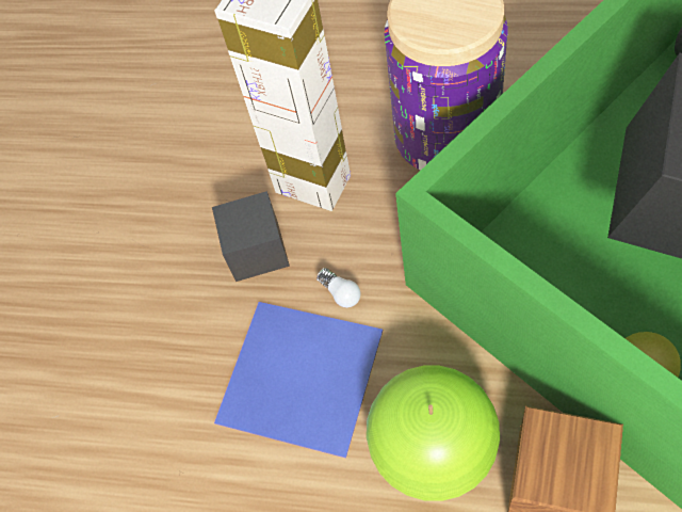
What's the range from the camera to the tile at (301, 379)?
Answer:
57 centimetres
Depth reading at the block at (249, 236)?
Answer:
59 centimetres
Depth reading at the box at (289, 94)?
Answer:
53 centimetres
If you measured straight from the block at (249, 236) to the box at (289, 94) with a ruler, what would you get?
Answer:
11 centimetres
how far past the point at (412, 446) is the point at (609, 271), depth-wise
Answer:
11 centimetres
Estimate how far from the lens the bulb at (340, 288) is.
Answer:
58 centimetres
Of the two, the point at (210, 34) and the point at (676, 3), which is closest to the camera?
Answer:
The point at (676, 3)
